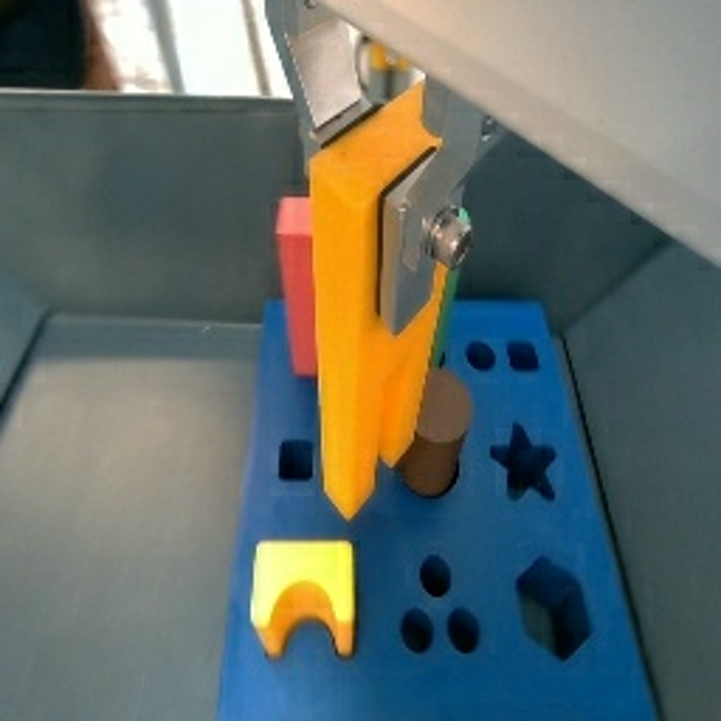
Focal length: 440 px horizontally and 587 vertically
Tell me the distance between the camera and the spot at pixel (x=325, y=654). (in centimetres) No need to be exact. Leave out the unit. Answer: 24
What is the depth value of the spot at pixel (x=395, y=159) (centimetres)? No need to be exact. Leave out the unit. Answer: 13
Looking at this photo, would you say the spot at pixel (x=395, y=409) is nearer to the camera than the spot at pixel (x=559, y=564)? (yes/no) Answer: yes
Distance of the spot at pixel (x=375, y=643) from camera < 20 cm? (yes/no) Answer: no
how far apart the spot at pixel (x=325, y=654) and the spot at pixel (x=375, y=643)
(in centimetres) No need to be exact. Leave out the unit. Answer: 3
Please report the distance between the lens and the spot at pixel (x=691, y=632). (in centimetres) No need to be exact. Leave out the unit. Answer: 27
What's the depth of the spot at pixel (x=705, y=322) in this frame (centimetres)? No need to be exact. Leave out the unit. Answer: 31
